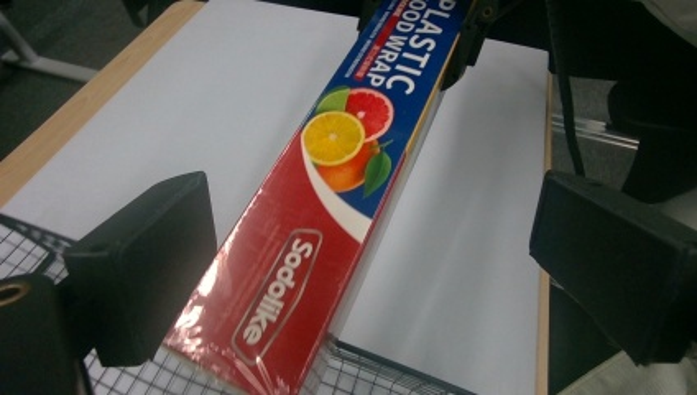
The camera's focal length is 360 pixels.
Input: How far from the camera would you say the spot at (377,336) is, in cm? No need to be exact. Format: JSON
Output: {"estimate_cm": 28}
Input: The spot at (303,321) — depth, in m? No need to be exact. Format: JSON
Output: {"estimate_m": 0.09}
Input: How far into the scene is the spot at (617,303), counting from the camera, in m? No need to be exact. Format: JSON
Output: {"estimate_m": 0.07}
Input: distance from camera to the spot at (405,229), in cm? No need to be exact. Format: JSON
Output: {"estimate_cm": 34}
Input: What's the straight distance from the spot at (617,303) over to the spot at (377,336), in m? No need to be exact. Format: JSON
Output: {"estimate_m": 0.23}
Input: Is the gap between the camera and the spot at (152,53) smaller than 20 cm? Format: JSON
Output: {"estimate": false}
